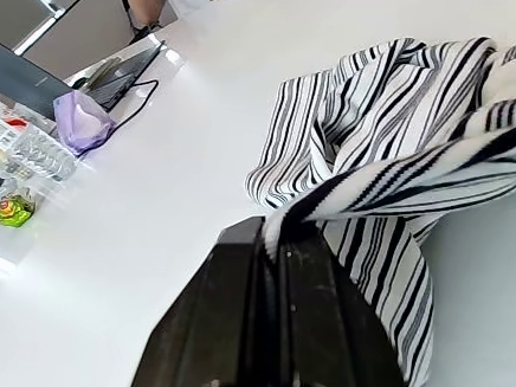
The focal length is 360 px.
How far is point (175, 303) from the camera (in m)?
0.064
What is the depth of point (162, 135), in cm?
52.8
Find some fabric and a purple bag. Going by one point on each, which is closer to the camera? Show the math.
Fabric: pixel (397, 137), depth ≈ 21.1 cm
Purple bag: pixel (84, 124), depth ≈ 65.1 cm
Comparison: 21.1 < 65.1
Closer: fabric
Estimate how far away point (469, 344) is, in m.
0.161
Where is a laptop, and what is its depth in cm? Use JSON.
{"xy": [8, 72], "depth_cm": 74.2}
